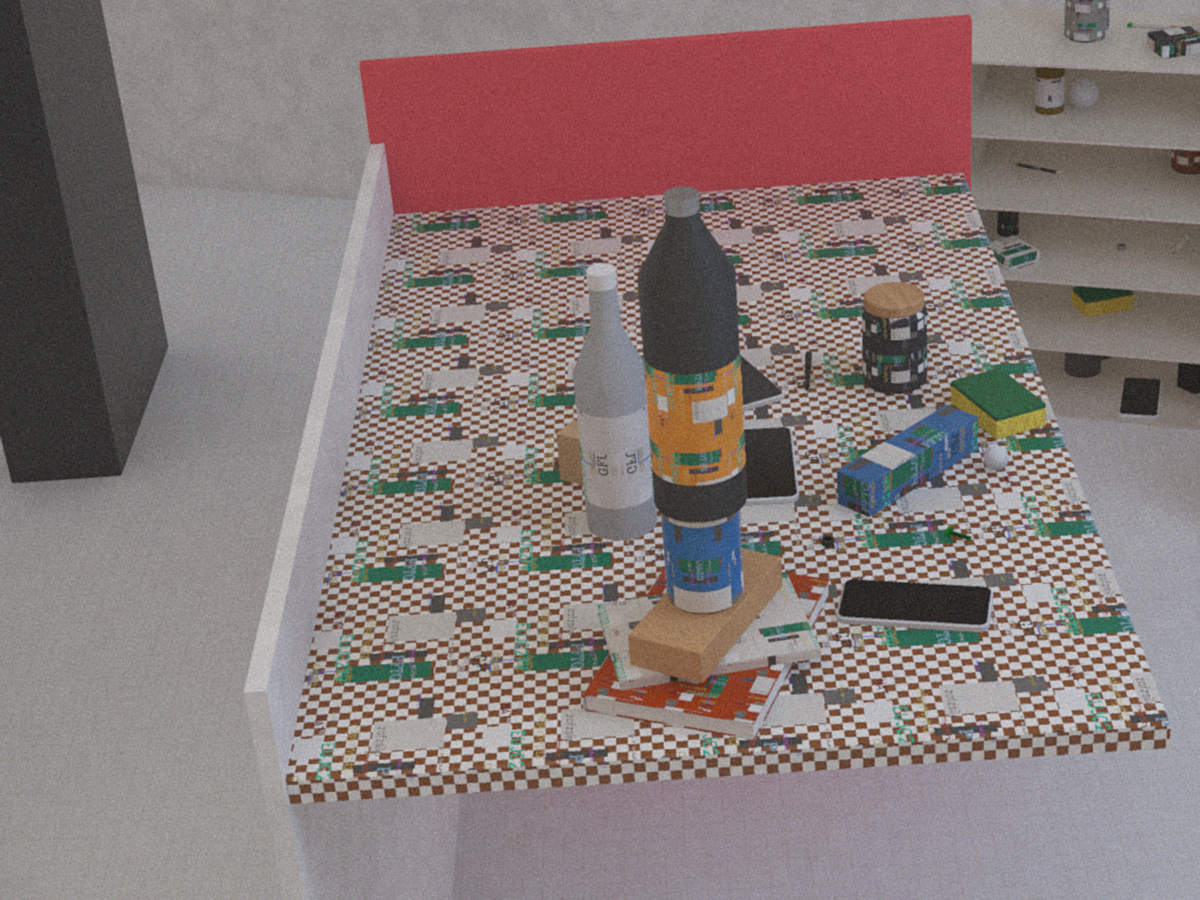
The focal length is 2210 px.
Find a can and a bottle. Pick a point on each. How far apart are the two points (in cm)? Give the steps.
Can: at (703, 564), depth ~ 207.6 cm
Bottle: at (692, 368), depth ~ 196.5 cm
Gap across the image ~ 18.0 cm
Depth gap = 207.6 - 196.5 = 11.1 cm
Total distance = sqrt(gap across the image**2 + depth gap**2) = sqrt(18.0**2 + 11.1**2) = 21.1 cm
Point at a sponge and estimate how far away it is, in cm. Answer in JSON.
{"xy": [998, 403], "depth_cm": 249.3}
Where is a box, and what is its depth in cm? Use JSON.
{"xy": [707, 635], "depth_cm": 207.9}
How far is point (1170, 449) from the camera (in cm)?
426.3
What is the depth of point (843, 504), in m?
2.381
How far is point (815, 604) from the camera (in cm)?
219.2
